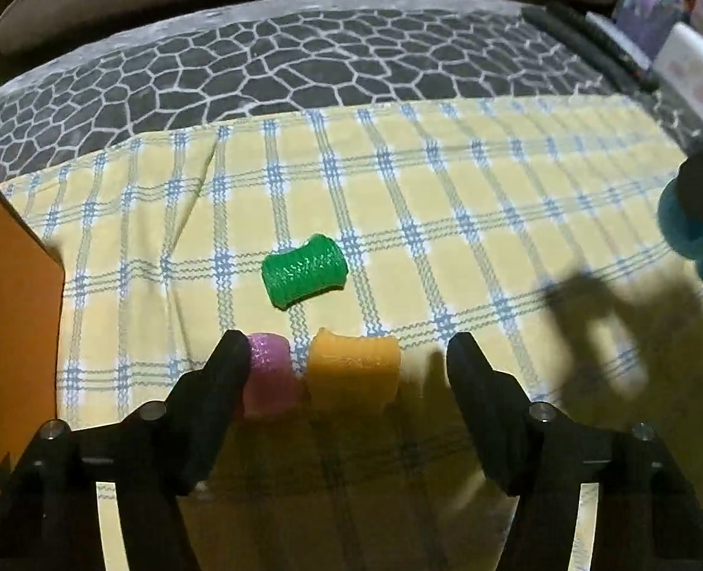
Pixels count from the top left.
yellow checked cloth pixel: [502, 191]
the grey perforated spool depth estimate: No grey perforated spool in view.
the pink spool distance to camera: 4.8 inches.
